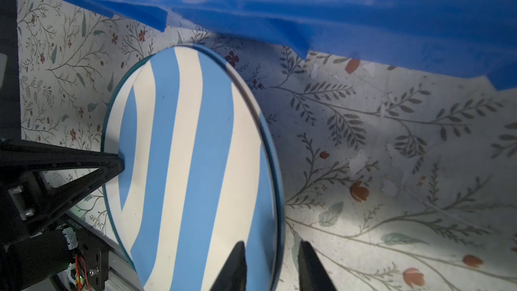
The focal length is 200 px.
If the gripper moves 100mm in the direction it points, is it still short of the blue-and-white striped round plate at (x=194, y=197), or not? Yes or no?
no
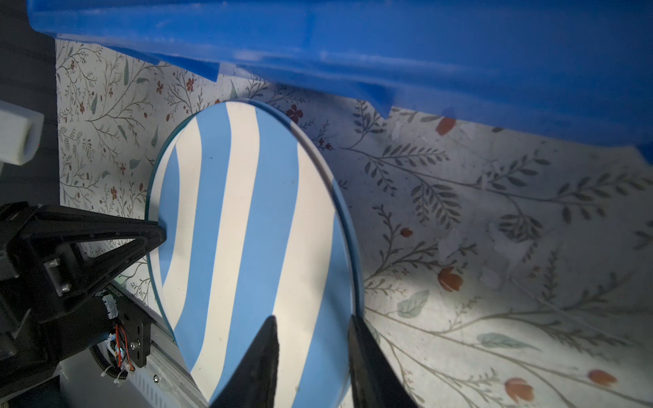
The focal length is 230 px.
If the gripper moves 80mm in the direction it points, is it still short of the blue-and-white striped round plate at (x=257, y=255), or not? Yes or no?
no
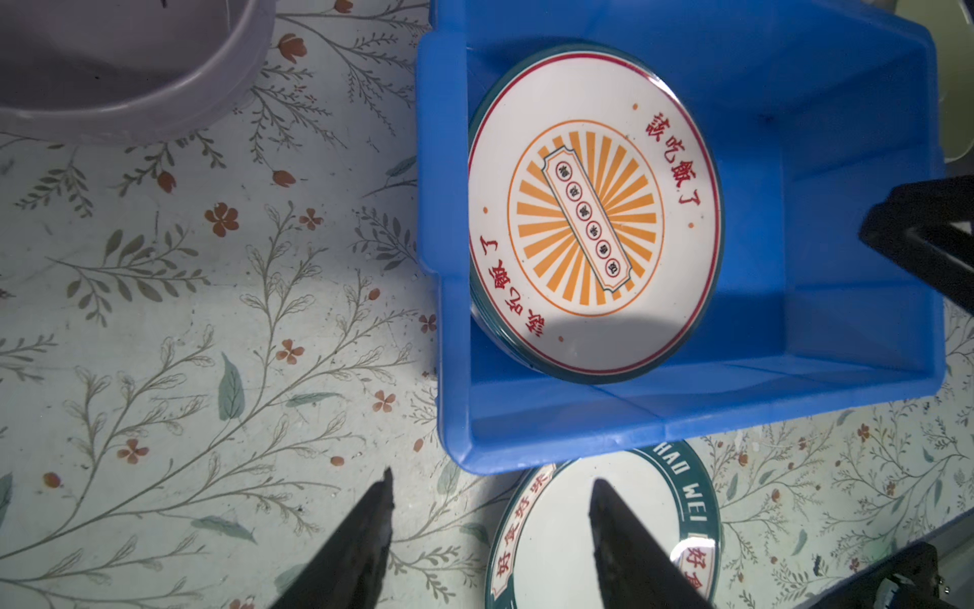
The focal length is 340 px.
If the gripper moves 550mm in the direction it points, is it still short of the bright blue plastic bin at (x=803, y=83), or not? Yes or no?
no
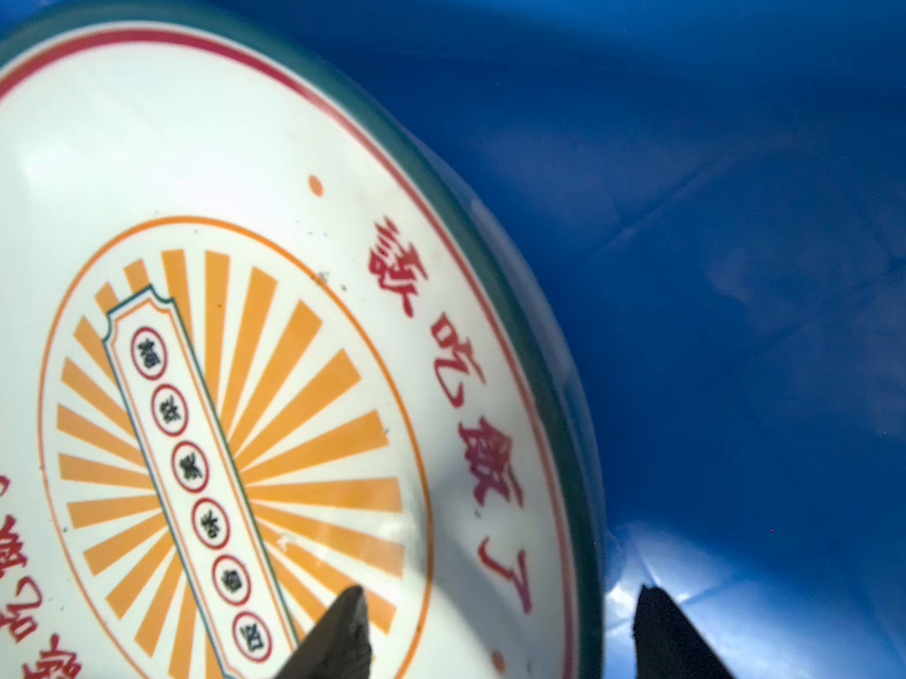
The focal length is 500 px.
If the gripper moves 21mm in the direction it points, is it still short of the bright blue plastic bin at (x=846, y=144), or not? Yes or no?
yes
